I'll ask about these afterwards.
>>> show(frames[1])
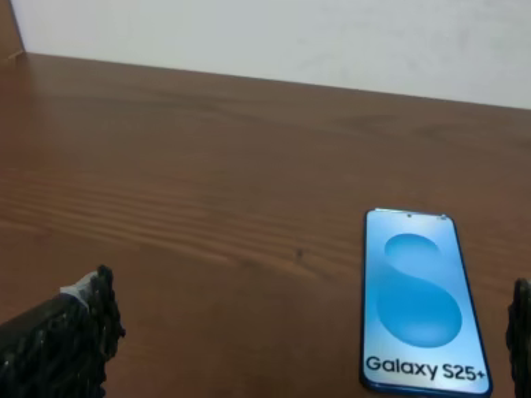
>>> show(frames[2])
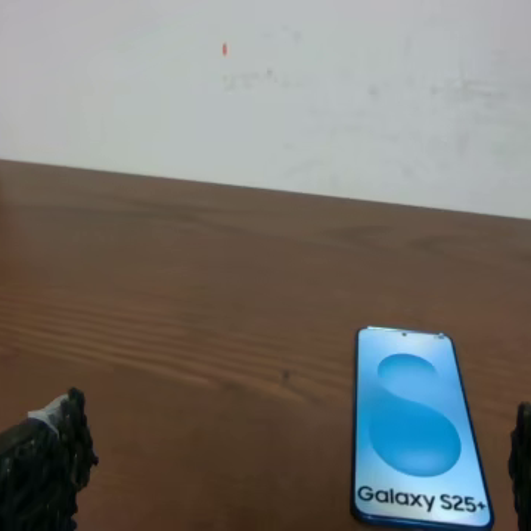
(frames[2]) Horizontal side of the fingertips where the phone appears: right
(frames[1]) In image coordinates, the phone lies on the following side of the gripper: right.
